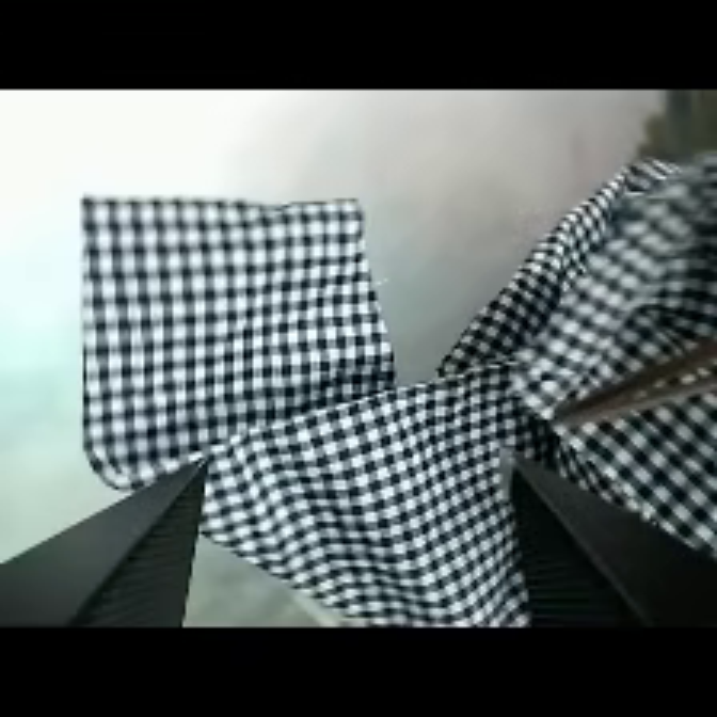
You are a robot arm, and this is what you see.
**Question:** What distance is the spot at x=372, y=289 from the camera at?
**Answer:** 402 mm or so.

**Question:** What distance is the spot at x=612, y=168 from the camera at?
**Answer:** 480 mm or so.

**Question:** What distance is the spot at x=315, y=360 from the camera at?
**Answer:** 383 mm or so.

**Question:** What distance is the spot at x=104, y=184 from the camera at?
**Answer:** 342 mm or so.

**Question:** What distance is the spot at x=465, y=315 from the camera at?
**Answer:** 433 mm or so.

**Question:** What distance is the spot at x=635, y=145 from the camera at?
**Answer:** 487 mm or so.

